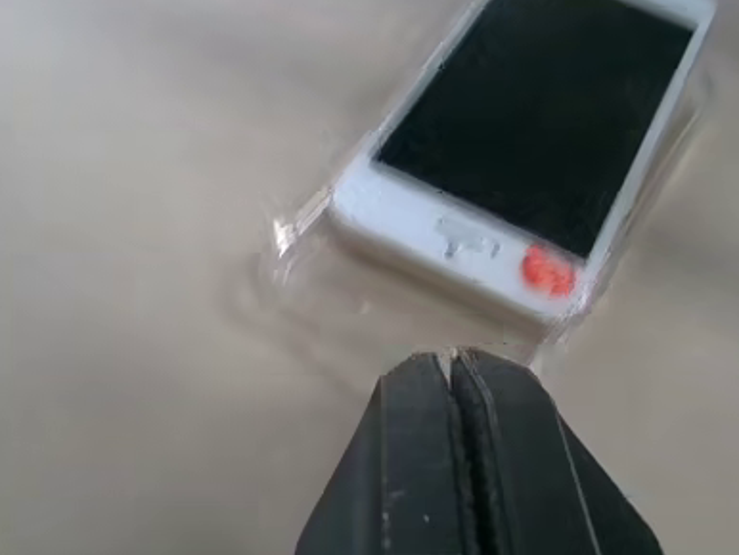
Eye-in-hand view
the depth at the spot at [577, 506] (cm)? Number only. -> 6.3
Between the spot at [154, 255] and the spot at [226, 8], how much farther out is the latter (cm)? Number only. -> 5.6
Camera-to-spot at [648, 328] range (cm)? Number only. -> 15.7
distance from camera to the spot at [533, 224] (cm)? Number only. -> 16.0
